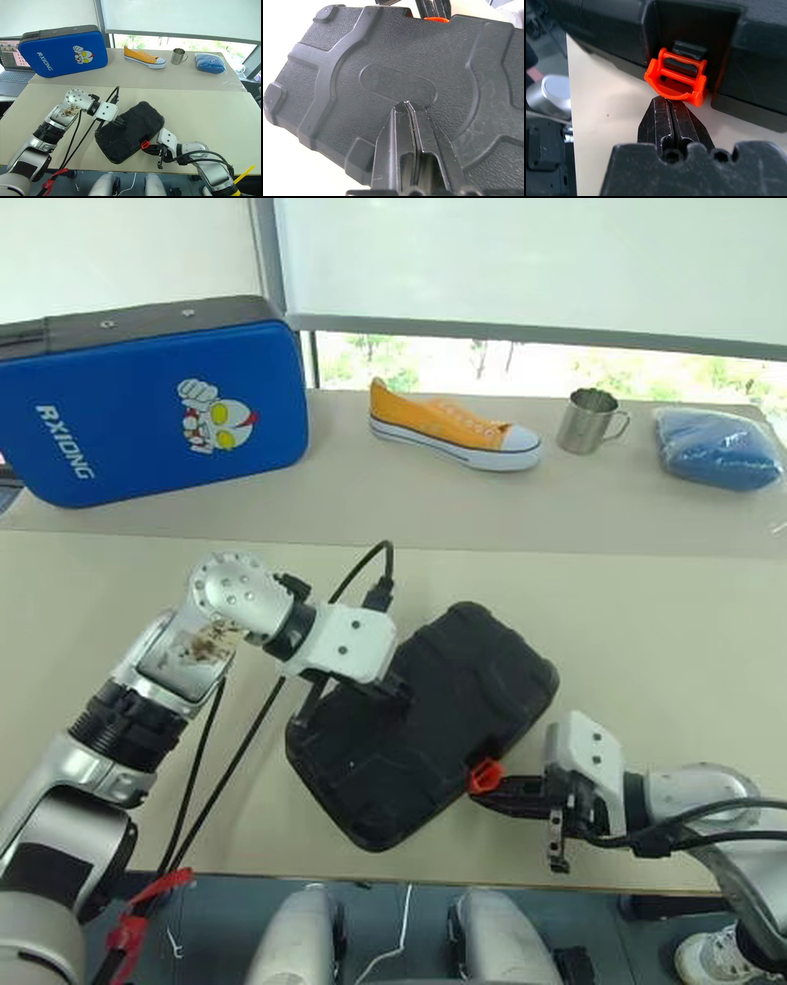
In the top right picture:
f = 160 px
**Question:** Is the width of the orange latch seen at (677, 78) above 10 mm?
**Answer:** Yep.

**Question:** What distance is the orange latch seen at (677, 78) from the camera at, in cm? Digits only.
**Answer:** 7.9

